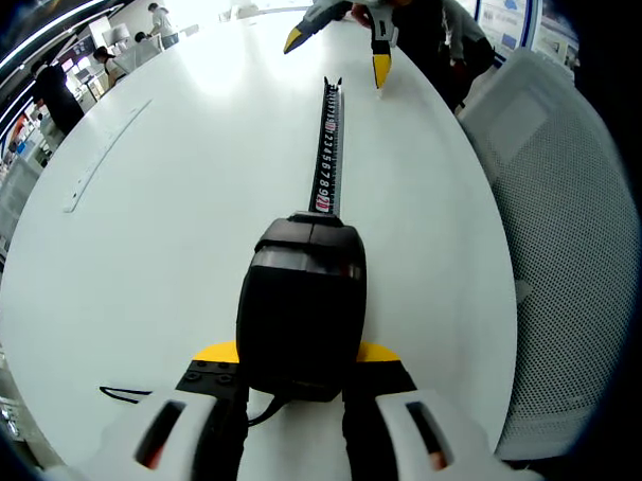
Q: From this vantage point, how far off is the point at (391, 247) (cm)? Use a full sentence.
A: In camera coordinates, the point at (391, 247) has a depth of 16.6 centimetres.
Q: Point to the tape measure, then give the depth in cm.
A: (300, 301), 6.6 centimetres
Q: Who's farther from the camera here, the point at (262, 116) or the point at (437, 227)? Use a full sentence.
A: Depth comparison of the point at (262, 116) and the point at (437, 227): the farther is the point at (262, 116).
